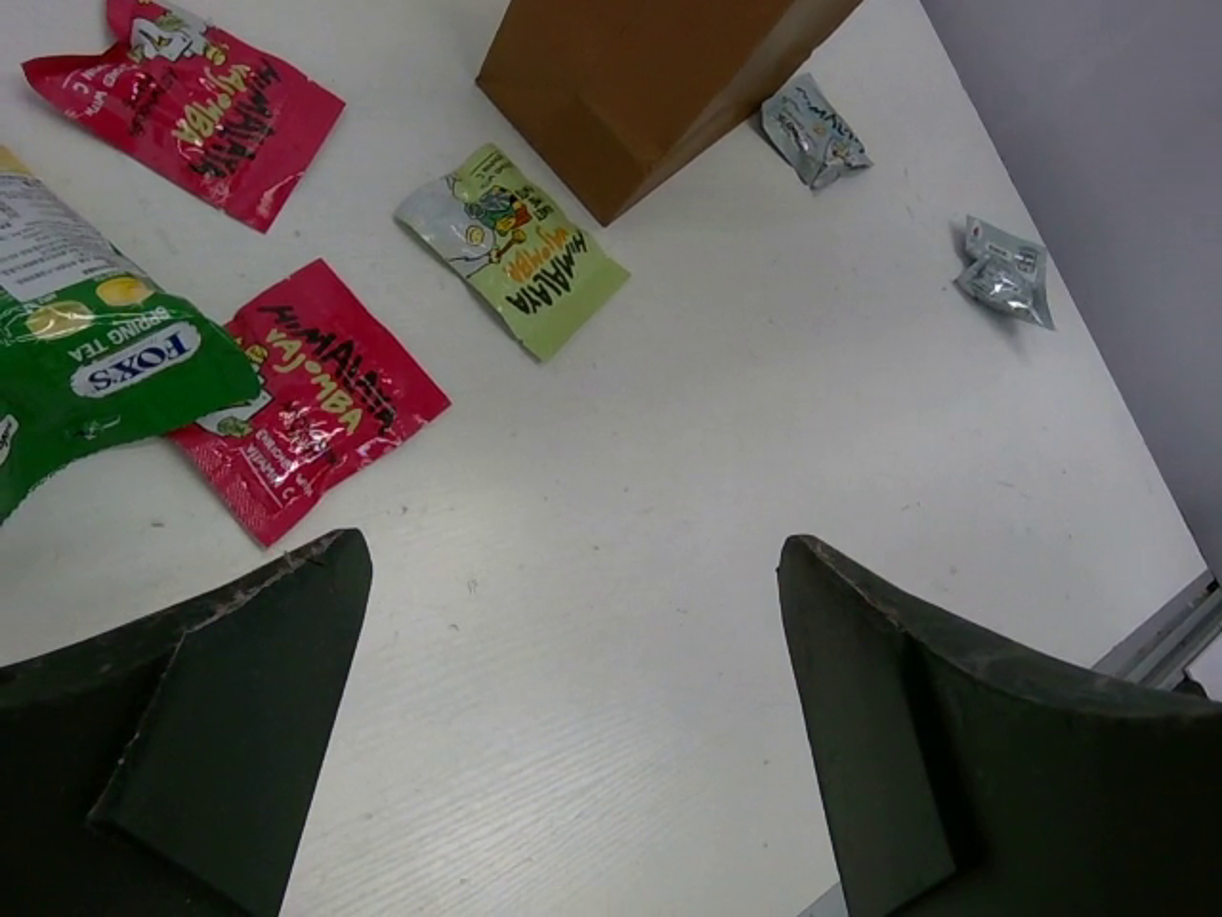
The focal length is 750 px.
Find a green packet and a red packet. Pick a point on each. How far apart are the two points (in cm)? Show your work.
Green packet: pixel (489, 224), depth ~ 38.4 cm
Red packet: pixel (346, 392), depth ~ 32.5 cm
Offset across the image ~ 10.6 cm
Depth offset = 38.4 - 32.5 = 5.9 cm
Total distance = sqrt(offset across the image**2 + depth offset**2) = sqrt(10.6**2 + 5.9**2) = 12.1 cm
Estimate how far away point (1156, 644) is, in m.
0.58
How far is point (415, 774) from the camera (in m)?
0.30
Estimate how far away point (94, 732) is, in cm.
7.1
